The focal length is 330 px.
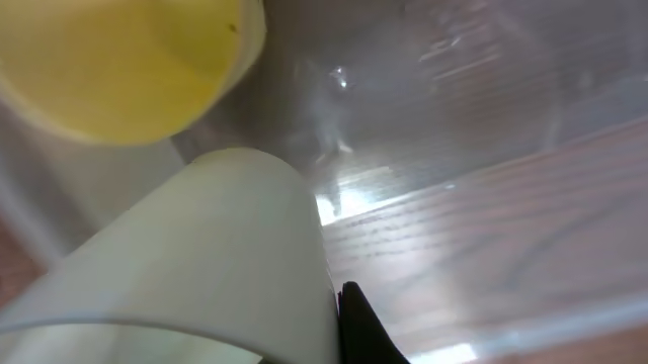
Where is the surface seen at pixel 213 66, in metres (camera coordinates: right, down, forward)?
(-0.056, -0.058, 0.161)

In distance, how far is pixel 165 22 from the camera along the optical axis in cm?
15.4

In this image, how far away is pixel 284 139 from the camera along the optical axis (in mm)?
183

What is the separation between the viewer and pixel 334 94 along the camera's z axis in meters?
0.173

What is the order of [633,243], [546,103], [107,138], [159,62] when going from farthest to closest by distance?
[633,243]
[546,103]
[159,62]
[107,138]

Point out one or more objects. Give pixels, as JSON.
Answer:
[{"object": "white cup", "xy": [203, 264]}]

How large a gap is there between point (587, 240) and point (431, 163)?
11.8 centimetres

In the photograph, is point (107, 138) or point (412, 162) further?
point (412, 162)

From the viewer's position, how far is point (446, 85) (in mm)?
170

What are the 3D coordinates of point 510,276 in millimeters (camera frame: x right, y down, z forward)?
(123, 63, 218)

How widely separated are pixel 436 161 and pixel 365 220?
0.055 metres

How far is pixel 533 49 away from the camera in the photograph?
6.40 inches

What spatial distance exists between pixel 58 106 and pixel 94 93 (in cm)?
1.3

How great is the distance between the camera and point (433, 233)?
0.206m

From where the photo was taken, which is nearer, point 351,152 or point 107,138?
point 107,138

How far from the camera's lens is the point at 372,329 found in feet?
0.214

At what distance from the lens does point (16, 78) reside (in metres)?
0.094

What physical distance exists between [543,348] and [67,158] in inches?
13.68
